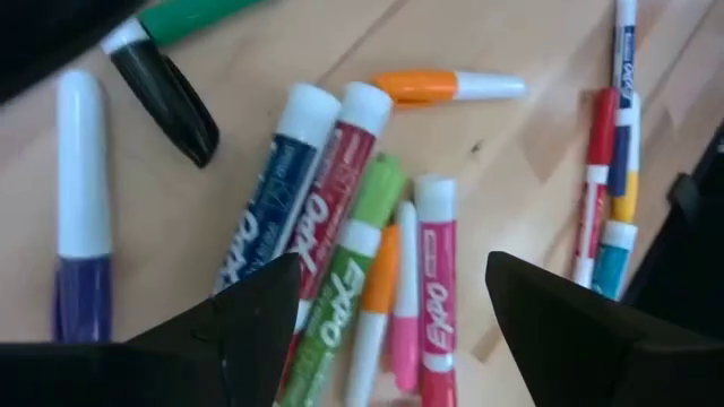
Which way would a fan aimed from the pink marker @ 436,193 at the blue marker @ 267,222 push the air, left or right as seen by the camera?
left
Suppose someone at the camera is told the blue marker @ 267,222 is rightward of the pink marker @ 436,193. Were they told the truth?
no
